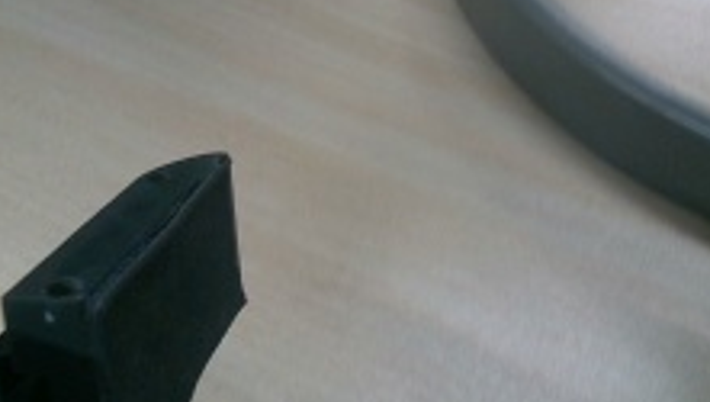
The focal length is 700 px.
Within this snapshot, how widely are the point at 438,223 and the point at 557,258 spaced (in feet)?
0.081

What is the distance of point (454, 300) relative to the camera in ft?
0.437

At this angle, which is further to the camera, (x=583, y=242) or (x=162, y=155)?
(x=162, y=155)

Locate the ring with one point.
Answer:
(592,101)

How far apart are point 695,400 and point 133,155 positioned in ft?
0.415

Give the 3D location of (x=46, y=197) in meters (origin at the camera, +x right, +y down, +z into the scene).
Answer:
(-0.067, -0.001, 0.163)

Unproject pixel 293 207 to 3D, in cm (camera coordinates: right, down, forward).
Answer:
(-1.2, 0.1, 15.0)

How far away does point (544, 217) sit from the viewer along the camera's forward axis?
138 millimetres

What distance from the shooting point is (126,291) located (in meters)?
0.071

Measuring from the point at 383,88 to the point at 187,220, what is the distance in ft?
0.285

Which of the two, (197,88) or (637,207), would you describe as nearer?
(637,207)

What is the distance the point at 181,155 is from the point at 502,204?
73 mm

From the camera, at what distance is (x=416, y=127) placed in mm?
155

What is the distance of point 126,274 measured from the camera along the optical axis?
0.071 m

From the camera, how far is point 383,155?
0.153 m

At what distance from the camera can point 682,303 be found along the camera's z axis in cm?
12.4

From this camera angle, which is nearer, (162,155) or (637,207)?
(637,207)

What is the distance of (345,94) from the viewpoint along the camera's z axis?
0.163m
